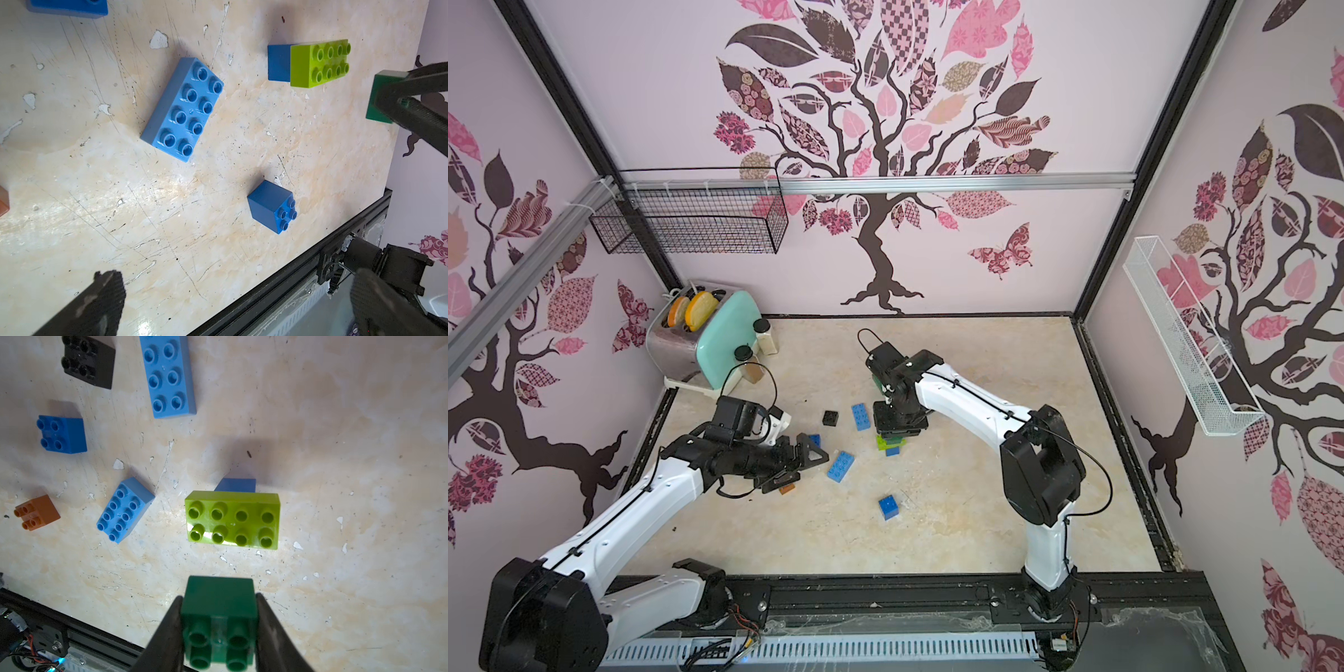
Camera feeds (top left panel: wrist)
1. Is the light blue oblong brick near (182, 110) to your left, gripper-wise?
yes
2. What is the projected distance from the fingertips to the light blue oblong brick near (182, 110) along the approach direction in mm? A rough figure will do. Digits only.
98
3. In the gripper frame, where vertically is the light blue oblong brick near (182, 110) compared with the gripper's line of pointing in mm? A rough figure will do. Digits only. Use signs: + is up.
33
